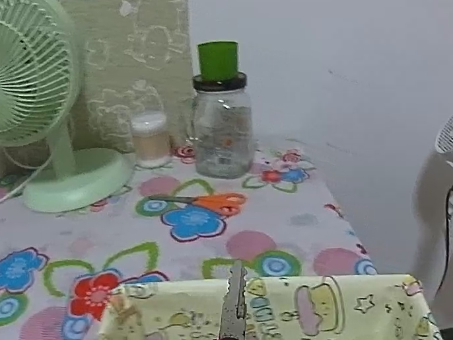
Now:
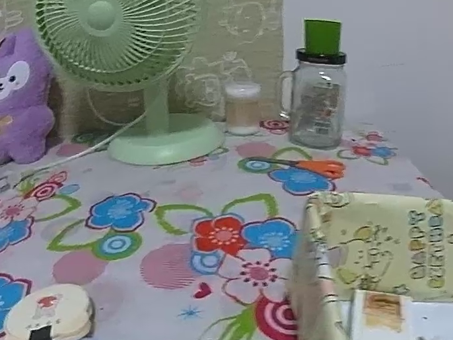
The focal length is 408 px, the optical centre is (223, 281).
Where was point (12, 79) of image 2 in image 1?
out of view
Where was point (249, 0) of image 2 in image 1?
[154, 25]
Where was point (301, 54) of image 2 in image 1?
[196, 83]
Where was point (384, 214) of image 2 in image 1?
[196, 301]
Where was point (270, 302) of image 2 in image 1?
out of view
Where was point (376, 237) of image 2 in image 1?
[194, 321]
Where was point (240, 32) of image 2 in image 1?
[146, 59]
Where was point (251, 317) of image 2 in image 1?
out of view
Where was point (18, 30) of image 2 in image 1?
out of view
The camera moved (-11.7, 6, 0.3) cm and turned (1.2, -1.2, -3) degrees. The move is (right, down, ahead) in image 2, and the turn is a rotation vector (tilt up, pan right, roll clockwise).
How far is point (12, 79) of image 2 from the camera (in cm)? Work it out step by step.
Match in image 1: out of view, so can't triangulate
Estimated depth ≈ 50.5 cm
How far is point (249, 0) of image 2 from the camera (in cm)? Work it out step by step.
Match in image 1: (154, 25)
Lens distortion: too large to triangulate
Estimated depth ≈ 53.2 cm
